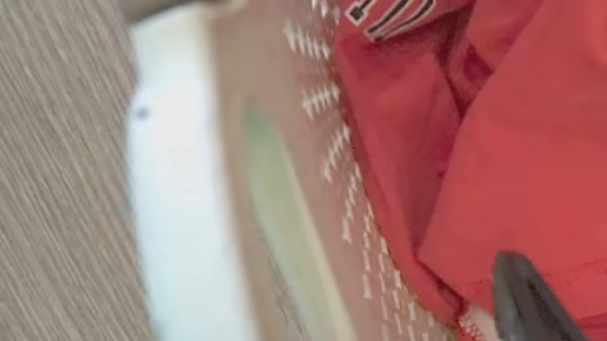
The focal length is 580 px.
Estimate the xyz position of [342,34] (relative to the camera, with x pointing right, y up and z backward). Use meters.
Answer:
(0.011, 0.037, -0.158)

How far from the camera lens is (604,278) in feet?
0.437

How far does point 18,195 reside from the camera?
0.749 feet

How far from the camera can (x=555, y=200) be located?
13.0cm

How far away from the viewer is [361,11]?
15.4 centimetres

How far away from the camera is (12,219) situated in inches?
9.04

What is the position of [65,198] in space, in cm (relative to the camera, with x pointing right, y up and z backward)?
(-8.7, -1.0, -22.7)

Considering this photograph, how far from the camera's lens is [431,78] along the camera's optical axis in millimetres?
158

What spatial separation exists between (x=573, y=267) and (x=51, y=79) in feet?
0.611

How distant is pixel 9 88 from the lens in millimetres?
222

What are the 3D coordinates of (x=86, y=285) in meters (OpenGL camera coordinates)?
(-0.082, -0.044, -0.232)

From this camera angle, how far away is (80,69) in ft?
0.721

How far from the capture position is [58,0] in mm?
218
